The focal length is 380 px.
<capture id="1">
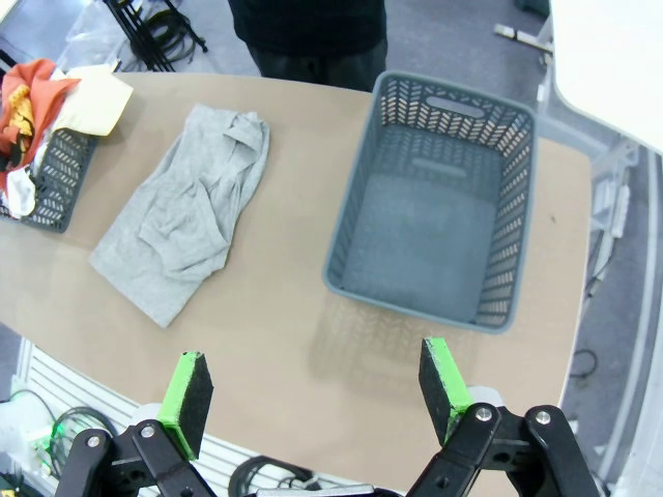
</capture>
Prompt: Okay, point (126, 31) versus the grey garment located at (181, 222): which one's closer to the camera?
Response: The grey garment located at (181, 222).

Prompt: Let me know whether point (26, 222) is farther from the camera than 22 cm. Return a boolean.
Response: True

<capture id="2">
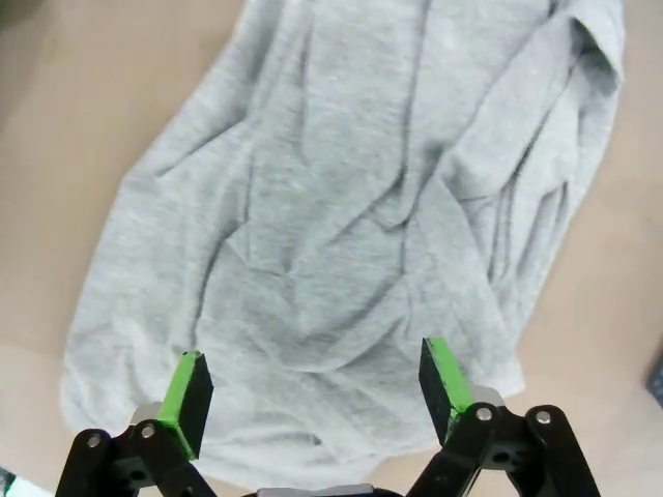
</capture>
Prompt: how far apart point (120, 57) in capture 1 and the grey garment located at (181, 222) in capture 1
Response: About 181.5 cm.

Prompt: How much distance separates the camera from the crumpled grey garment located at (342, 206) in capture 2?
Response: About 14.5 cm.

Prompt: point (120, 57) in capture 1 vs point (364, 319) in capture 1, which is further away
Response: Point (120, 57) in capture 1.

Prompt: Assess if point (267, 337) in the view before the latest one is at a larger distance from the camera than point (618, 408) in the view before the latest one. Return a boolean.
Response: False

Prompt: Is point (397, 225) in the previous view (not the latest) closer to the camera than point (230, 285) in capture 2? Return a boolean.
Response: False

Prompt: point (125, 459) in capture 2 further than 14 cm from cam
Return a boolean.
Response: False

